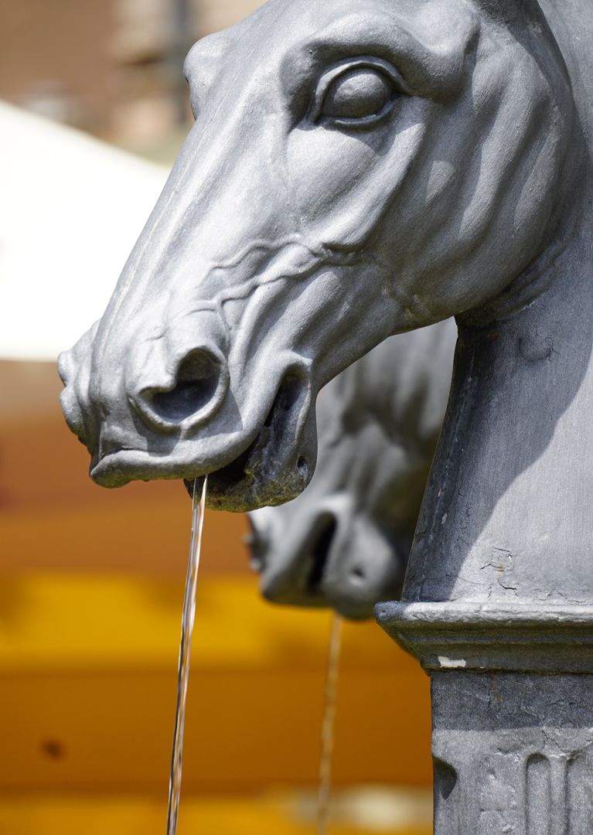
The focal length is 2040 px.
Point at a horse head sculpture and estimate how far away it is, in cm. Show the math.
Location: (362, 482)
Opposite edges: (304, 604), (449, 319)
Size in pixels = √((449 - 304)² + (604 - 319)²) = 320 px
Actual size ≈ 21.0 cm
Distance = focal length × actual size / size in pixels = 2040 × 21.0 / 320 = 133.9 cm
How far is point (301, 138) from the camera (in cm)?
85.1
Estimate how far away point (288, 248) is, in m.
0.849
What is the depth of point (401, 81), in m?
0.854
